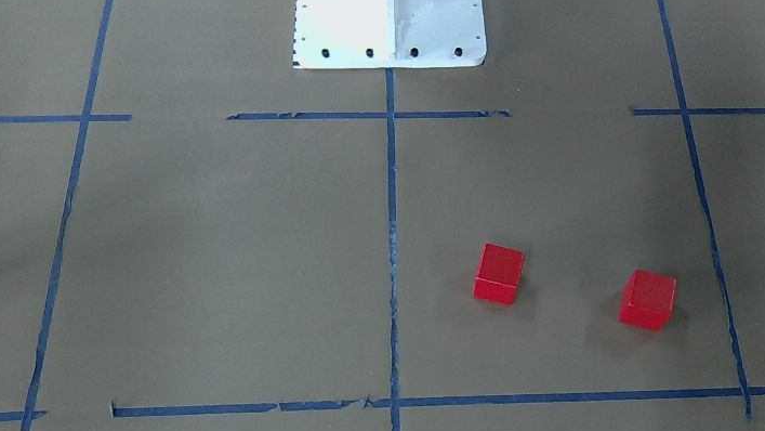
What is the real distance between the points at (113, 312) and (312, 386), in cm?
25.0
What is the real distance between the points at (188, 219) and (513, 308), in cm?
41.2
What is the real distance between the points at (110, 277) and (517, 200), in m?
0.502
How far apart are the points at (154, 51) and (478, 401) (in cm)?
65.6
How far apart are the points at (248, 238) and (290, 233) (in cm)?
5.2
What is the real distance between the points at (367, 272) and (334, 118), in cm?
23.4
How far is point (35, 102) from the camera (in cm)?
97.6
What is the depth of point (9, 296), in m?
0.869
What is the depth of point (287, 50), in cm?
103.0
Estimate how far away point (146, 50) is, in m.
1.019
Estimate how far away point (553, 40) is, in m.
1.059
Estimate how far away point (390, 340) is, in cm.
86.4
